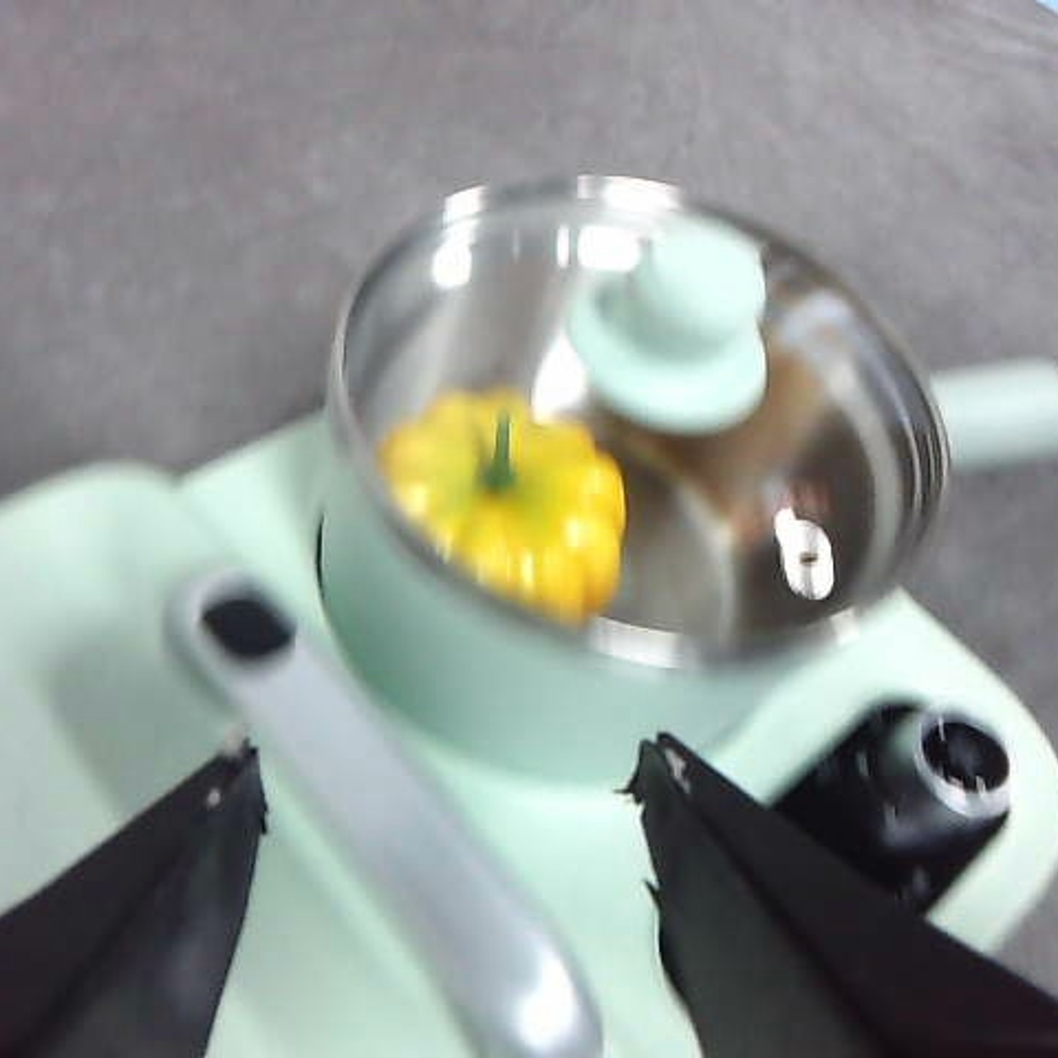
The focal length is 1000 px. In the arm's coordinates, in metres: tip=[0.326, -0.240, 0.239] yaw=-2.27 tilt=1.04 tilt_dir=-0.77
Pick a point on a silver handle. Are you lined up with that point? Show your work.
Silver handle: at (516, 992)
Going straight down, the gripper lands at: (397, 1018)
Error right in the image ≈ 0.021 m
Error up in the image ≈ -0.002 m
Image right, in the arm's axes = (cos(yaw), sin(yaw)) = (cos(-2.27), sin(-2.27)) = (-0.644, -0.765)
Image up, in the arm's axes = (-sin(yaw), cos(yaw)) = (0.765, -0.644)
Move = error right × image right + error up × image up = 0.021 × (-0.644, -0.765) + (-0.002) × (0.765, -0.644) = (-0.015, -0.015) m
New position = tip + move = (0.326, -0.240) + (-0.015, -0.015) = (0.311, -0.255) m
Length of the move = √((-0.015)² + (-0.015)²) = 0.021 m
Lined up (within 0.02 m)? 0.021 ≥ 0.02, so no
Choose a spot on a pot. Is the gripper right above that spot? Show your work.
Pot: at (444, 320)
Going straight down, the gripper lands at: (397, 1018)
Error right in the image ≈ 0.005 m
Error up in the image ≈ 0.181 m
Image right, in the arm's axes = (cos(yaw), sin(yaw)) = (cos(-2.27), sin(-2.27)) = (-0.644, -0.765)
Image up, in the arm's axes = (-sin(yaw), cos(yaw)) = (0.765, -0.644)
Move = error right × image right + error up × image up = 0.005 × (-0.644, -0.765) + 0.181 × (0.765, -0.644) = (0.135, -0.120) m
New position = tip + move = (0.326, -0.240) + (0.135, -0.120) = (0.461, -0.360) m
Length of the move = √(0.135² + (-0.120)²) = 0.181 m
Lined up (within 0.02 m)? 0.181 ≥ 0.02, so no
